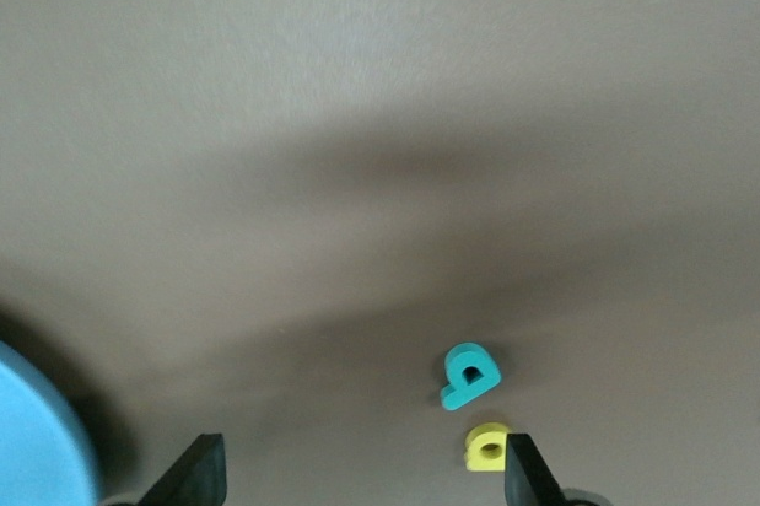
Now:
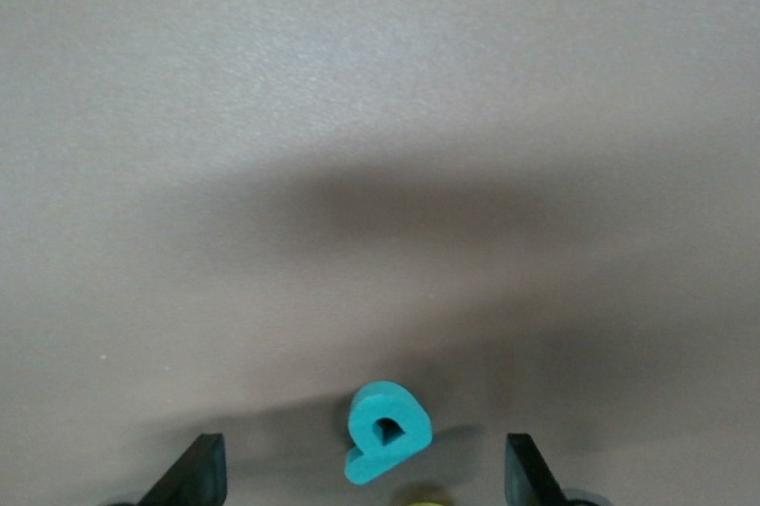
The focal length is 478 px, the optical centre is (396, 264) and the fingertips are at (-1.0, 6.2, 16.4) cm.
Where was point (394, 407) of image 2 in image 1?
[476, 360]
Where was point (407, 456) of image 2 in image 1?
[484, 390]
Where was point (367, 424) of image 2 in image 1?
[458, 371]
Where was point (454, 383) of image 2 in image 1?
[514, 336]
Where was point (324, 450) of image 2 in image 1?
[425, 387]
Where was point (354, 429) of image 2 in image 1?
[449, 373]
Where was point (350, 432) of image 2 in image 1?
[447, 375]
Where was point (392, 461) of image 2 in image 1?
[474, 394]
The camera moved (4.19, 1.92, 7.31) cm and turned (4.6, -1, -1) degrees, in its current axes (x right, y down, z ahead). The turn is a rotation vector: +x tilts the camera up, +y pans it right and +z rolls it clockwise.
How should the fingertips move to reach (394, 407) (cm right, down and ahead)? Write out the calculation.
Match in image 1: (476, 360)
Lens distortion: small
Without the rotation = (476, 360) rotated by (-4.6, 1, 1) degrees = (484, 403)
Disparity in x = 484 - 394 = 90 px
Pixels from centre = 484 - 396 = 88 px
Depth = (focal length * move right - pixels from centre * move ahead) / disparity = (478 * 4.19 - 88 * 7.31) / 90 = (2002.82 - 643.28) / 90 = 1359.54 / 90 = 15.1 cm
Right of the camera = (x - centre x) * depth / focal length = (394 - 396) * 15.1 / 478 = -0.1 cm
Down from the camera = (y - centre y) * depth / focal length = (407 - 264) * 15.1 / 478 = 4.5 cm
From the fingertips = (right, down, depth) - fingertips = (-0.1, 4.5, 15.1) - (-1.0, 6.2, 16.4) = (0.9, -1.7, -1.3) cm
If I closed now, would that point be between the fingertips? maybe
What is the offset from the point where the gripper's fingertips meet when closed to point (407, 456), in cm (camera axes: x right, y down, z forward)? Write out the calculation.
Match in image 1: (484, 390)
Lens distortion: small
Without the rotation = (484, 390) rotated by (-4.6, 1, 1) degrees = (492, 434)
Disparity in x = 492 - 407 = 85 px
Pixels from centre = 492 - 396 = 96 px
Depth = (focal length * move right - pixels from centre * move ahead) / disparity = (478 * 4.19 - 96 * 7.31) / 85 = (2002.82 - 701.76) / 85 = 1301.06 / 85 = 15.3 cm
Right of the camera = (x - centre x) * depth / focal length = (407 - 396) * 15.3 / 478 = 0.4 cm
Down from the camera = (y - centre y) * depth / focal length = (456 - 264) * 15.3 / 478 = 6.1 cm
From the fingertips = (right, down, depth) - fingertips = (0.4, 6.1, 15.3) - (-1.0, 6.2, 16.4) = (1.4, -0.1, -1.1) cm
If I closed now, would that point be between the fingertips? yes
